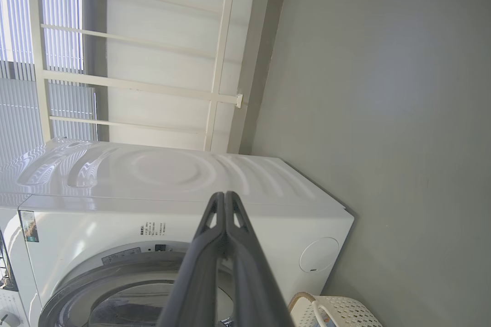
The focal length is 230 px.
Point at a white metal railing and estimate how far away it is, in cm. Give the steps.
Position in the image: (44, 74)
Endpoints: (35, 74), (221, 74)
Span in the image = 221 - 35 = 186 px
Real span ~ 79.4 cm
Distance = focal length * real span / span in the image = 230 * 79.4 / 186 = 98.2 cm
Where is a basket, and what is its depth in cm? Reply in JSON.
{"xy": [322, 309], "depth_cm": 44.2}
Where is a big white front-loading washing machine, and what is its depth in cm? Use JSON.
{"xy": [78, 220], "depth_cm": 37.8}
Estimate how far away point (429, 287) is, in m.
0.36
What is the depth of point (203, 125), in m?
1.19
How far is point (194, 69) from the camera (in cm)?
108.8
